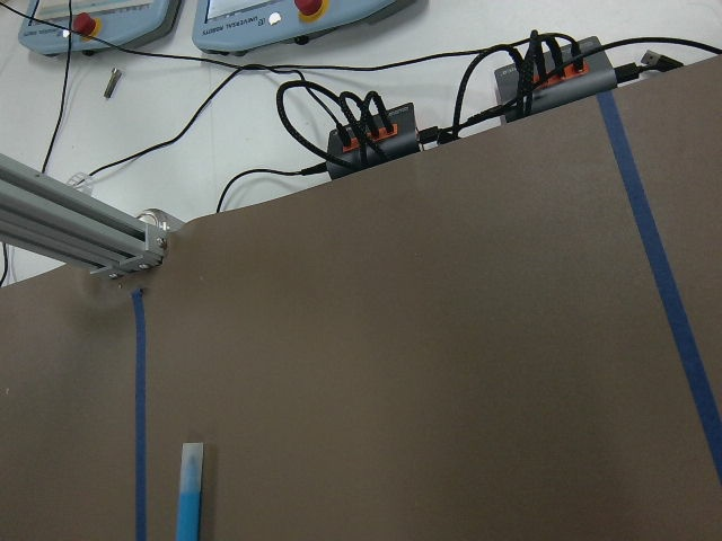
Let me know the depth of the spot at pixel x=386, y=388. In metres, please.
0.363

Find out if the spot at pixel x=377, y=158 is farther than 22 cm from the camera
Yes

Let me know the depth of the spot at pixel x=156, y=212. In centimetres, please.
56.5

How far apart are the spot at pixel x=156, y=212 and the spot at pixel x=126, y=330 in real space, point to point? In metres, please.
0.157

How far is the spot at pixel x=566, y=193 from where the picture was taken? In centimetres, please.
35.4

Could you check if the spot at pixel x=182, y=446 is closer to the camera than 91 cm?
Yes

